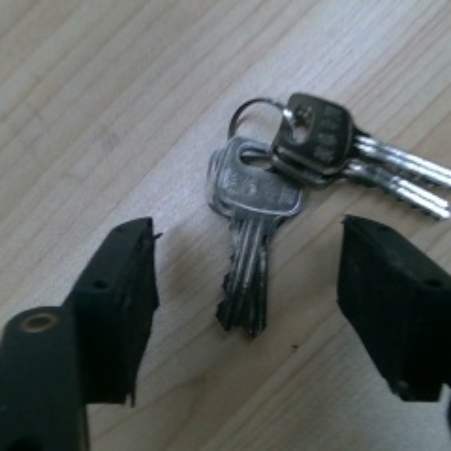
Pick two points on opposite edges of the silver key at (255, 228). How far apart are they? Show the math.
Physical size ≈ 5.4 cm
Edge pixels: (255, 141), (255, 335)
Size in pixels = 335 - 141 = 194 px
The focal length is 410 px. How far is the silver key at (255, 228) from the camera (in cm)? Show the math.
Depth = focal length × physical size / size in pixels = 410 × 5.4 / 194 = 11.4 cm
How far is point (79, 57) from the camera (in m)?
0.12
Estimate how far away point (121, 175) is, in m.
0.12
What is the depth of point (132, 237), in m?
0.09
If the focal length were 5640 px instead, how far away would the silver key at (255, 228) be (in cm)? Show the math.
Depth = focal length × physical size / size in pixels = 5640 × 5.4 / 194 = 157.0 cm
